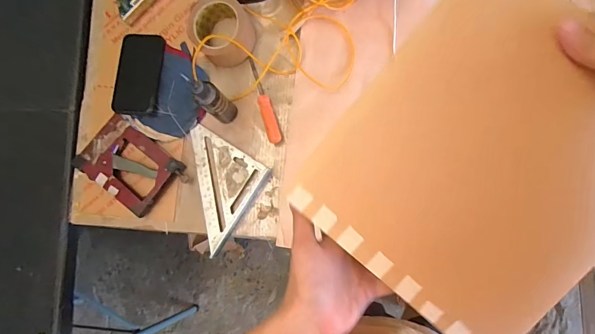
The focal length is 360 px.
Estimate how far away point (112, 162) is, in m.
0.63
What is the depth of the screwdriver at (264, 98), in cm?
63.3
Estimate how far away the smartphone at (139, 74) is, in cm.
64.3
